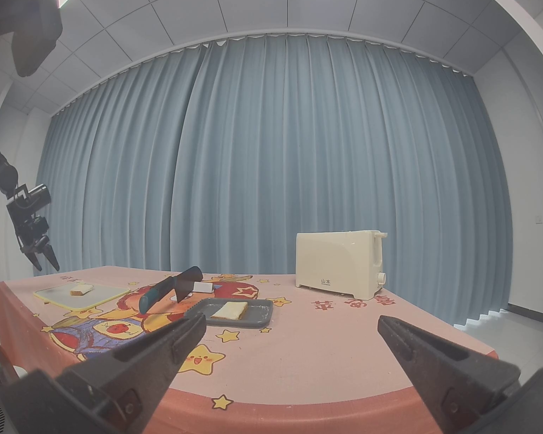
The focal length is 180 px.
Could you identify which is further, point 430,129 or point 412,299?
point 430,129

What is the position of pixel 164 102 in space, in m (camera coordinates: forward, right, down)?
(1.403, -0.978, -1.027)

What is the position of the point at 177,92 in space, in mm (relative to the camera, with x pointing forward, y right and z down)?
(1423, -873, -1138)

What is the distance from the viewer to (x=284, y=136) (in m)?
1.261

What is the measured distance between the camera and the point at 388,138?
3.894 feet

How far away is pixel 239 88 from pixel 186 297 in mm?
1588

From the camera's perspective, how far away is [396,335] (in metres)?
0.070

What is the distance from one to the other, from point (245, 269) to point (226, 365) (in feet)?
3.450

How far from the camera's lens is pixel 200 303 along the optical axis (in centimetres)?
35.7

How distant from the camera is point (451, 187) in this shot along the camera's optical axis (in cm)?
108.2

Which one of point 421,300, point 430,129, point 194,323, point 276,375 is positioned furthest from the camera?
point 430,129

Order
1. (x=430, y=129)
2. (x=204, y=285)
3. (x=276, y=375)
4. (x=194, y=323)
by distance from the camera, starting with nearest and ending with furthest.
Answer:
(x=194, y=323), (x=276, y=375), (x=204, y=285), (x=430, y=129)

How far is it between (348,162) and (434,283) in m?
1.156

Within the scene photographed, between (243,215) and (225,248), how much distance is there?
25.5cm

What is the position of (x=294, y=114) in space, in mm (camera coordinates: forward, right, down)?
(1288, 158, -781)

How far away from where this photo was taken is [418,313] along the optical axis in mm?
249

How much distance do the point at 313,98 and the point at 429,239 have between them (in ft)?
4.642

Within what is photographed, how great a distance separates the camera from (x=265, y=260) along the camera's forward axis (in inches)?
47.08

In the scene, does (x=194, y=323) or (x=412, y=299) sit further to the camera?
(x=412, y=299)

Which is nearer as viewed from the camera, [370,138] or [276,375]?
[276,375]

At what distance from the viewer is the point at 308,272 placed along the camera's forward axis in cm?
47.9

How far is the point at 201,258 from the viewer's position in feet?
4.059

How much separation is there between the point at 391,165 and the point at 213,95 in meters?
1.514
